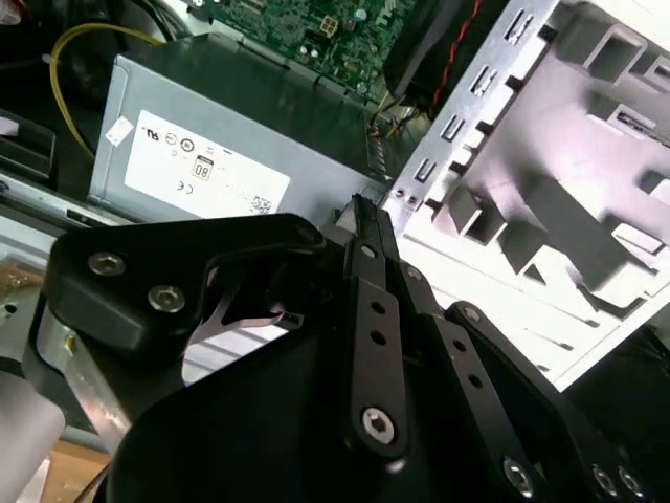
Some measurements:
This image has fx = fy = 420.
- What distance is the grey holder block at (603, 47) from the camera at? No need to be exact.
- 29 centimeters
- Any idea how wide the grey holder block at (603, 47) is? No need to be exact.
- 5 centimeters
